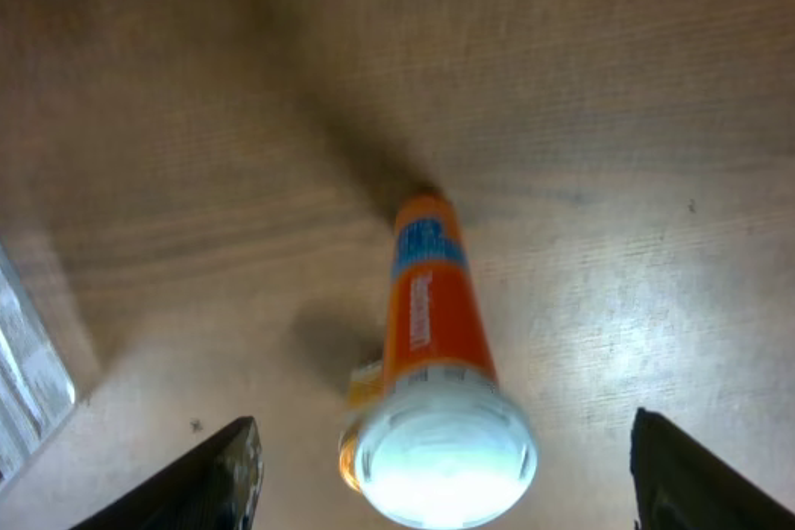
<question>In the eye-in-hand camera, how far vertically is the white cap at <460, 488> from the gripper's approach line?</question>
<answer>Down 0.3 inches.</answer>
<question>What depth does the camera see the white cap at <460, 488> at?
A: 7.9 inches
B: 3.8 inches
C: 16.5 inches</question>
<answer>B: 3.8 inches</answer>
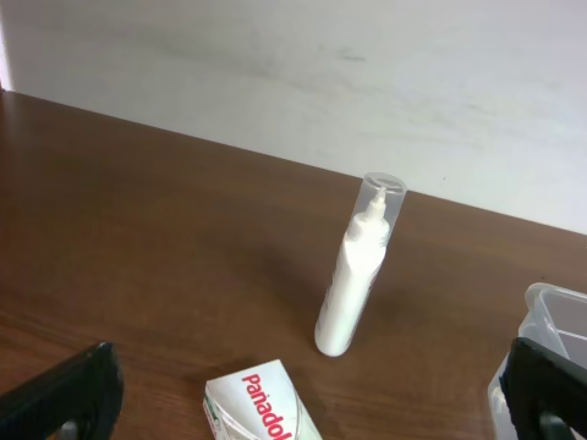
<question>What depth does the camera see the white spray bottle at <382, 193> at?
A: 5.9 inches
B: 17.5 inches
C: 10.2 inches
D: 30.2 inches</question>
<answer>C: 10.2 inches</answer>
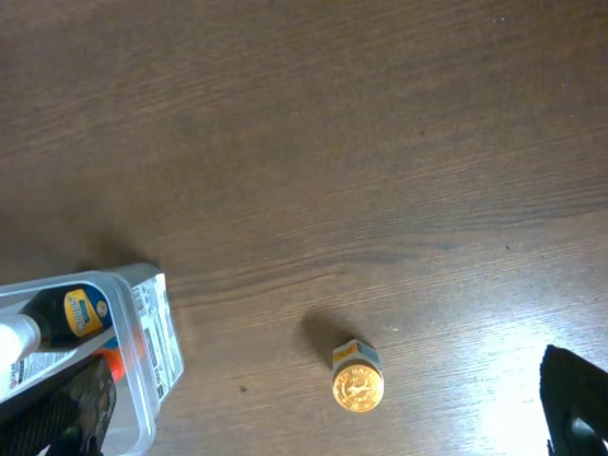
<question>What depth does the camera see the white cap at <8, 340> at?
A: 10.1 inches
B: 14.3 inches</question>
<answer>A: 10.1 inches</answer>
